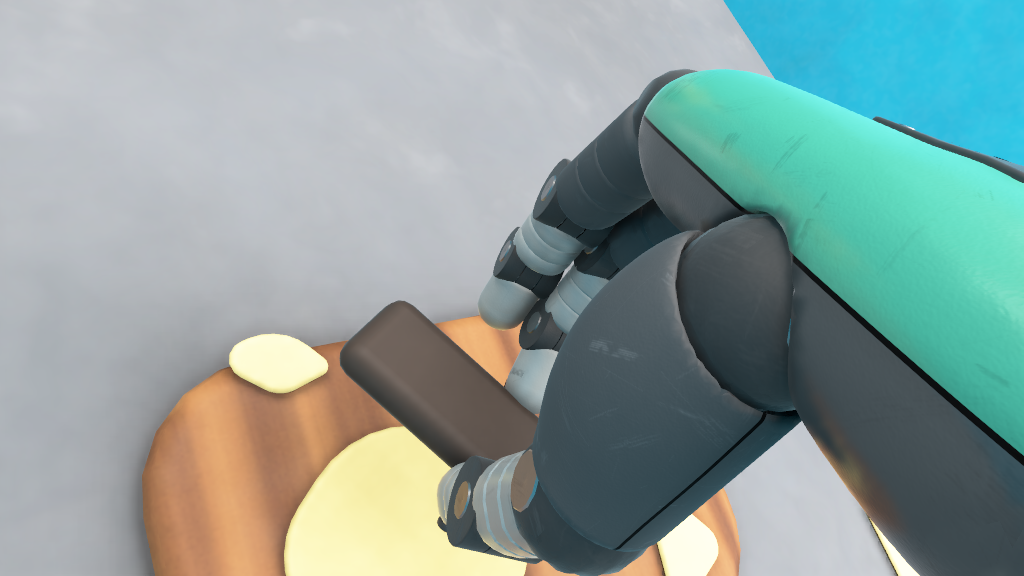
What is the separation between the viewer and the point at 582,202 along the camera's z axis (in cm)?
18.8

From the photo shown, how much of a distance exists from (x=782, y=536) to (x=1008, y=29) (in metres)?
1.98

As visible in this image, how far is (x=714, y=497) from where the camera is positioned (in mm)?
348

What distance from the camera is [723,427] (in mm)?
98

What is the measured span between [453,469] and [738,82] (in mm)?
130

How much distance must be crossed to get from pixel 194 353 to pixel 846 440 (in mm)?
255

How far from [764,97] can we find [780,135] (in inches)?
0.62

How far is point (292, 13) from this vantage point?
0.38m

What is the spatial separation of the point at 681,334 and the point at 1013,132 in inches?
86.42

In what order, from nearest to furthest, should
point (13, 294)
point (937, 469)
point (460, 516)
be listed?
point (937, 469) → point (460, 516) → point (13, 294)

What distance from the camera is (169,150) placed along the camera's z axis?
305mm

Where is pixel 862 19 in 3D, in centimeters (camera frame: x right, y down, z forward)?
(107.4, -82.3, 201.2)

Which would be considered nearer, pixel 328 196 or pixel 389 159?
pixel 328 196

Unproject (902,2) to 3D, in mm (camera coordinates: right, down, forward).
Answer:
(1144, -836, 1922)

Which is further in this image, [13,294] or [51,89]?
[51,89]

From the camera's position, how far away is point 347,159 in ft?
1.16

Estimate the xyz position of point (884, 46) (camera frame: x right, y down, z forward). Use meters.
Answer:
(1.124, -0.729, 1.980)

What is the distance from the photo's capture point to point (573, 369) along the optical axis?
11.1 centimetres

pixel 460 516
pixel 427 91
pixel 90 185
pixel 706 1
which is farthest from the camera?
pixel 706 1

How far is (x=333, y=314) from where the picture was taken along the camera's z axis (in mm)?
308

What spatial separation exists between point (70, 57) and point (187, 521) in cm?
22.1

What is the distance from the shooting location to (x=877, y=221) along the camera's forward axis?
0.264 ft

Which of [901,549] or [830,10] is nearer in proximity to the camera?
[901,549]
